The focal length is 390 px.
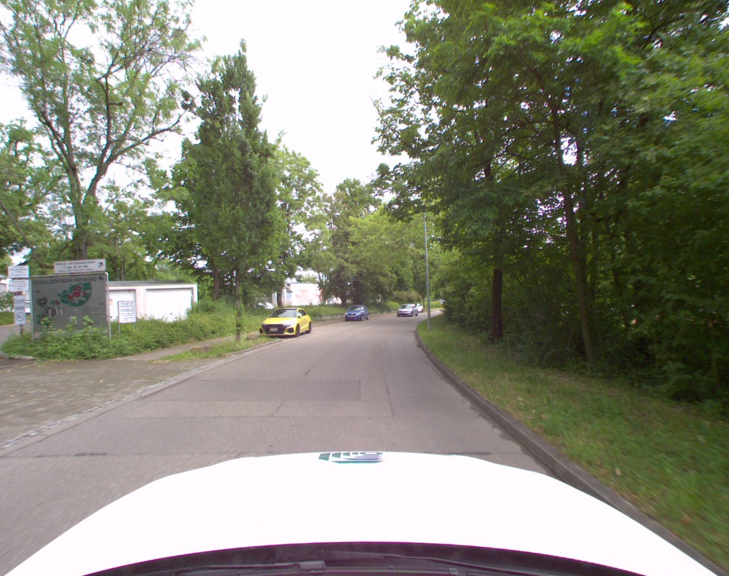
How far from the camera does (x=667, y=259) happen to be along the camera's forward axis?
5.59 m

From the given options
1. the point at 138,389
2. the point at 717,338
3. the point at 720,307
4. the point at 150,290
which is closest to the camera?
the point at 720,307

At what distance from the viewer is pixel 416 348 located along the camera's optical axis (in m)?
14.2

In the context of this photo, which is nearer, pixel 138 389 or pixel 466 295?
pixel 138 389

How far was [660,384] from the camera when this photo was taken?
5.71 metres

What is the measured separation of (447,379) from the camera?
7.97 metres

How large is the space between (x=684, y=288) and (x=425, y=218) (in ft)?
14.8

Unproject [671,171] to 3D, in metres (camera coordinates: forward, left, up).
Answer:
(5.03, -3.71, 1.38)

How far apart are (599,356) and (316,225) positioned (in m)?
28.2

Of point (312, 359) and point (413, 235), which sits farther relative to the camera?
point (413, 235)

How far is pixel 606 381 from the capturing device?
675 cm

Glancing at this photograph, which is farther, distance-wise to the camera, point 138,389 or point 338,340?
point 338,340

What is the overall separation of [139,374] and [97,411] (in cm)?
353

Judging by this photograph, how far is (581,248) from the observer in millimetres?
9715

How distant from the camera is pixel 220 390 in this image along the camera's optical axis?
7.16 metres

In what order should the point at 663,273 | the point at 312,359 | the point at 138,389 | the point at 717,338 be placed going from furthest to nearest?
the point at 312,359 → the point at 138,389 → the point at 663,273 → the point at 717,338

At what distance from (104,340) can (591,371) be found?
1347 centimetres

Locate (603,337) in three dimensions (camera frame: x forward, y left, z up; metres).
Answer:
(8.99, -5.28, -1.10)

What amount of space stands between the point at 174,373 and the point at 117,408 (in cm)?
315

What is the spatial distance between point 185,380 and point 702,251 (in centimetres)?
888

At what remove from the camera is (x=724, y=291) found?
16.7 ft

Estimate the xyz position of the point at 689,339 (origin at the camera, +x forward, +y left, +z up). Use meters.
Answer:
(5.44, -4.30, -0.69)

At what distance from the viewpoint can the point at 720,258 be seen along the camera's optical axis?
16.0ft
